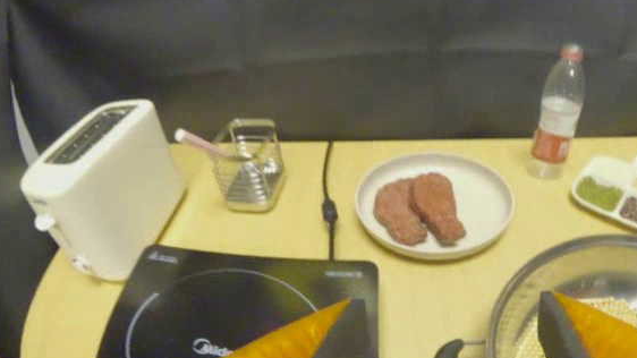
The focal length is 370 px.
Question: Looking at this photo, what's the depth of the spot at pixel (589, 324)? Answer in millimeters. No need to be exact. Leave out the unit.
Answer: 92

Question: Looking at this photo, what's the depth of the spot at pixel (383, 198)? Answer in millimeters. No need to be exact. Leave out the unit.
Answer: 482

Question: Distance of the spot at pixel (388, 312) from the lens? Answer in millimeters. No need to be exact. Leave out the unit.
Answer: 359

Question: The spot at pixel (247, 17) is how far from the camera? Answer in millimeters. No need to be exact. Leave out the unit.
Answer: 539

